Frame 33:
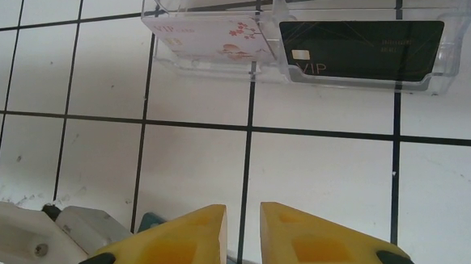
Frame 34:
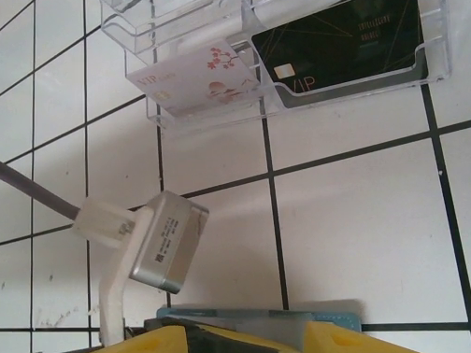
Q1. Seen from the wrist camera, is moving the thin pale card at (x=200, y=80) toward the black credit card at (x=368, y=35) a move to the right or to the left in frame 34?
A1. right

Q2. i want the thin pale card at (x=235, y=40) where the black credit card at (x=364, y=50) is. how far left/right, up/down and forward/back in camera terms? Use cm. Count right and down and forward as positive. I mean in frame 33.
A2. (+7.5, +1.3, -3.7)

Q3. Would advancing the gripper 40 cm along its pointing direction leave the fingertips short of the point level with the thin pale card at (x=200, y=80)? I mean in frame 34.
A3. no

